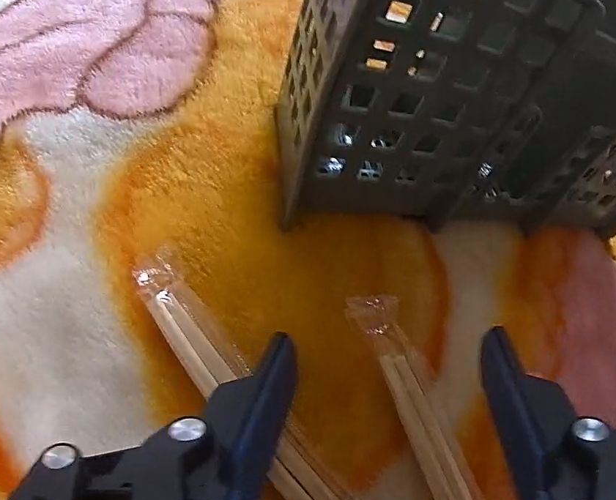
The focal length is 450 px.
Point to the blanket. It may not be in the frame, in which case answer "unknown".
<17, 211>

